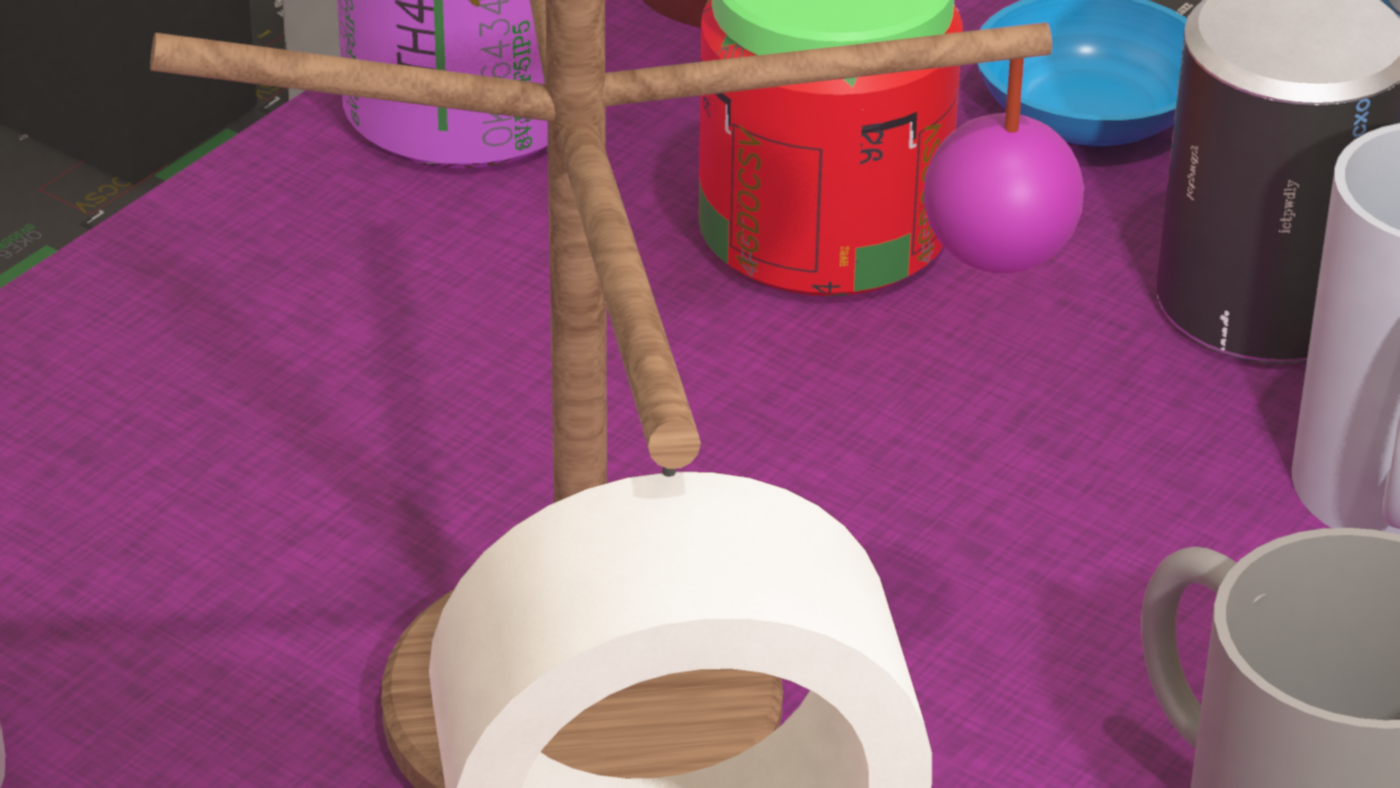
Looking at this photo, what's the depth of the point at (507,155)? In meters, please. about 1.28 metres
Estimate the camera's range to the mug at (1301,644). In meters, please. about 1.00 metres
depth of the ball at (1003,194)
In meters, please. about 0.95 metres
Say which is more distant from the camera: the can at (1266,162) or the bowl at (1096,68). the bowl
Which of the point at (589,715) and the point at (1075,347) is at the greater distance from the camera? the point at (1075,347)
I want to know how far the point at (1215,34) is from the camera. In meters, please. about 1.15 metres
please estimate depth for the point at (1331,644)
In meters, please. about 1.00 metres
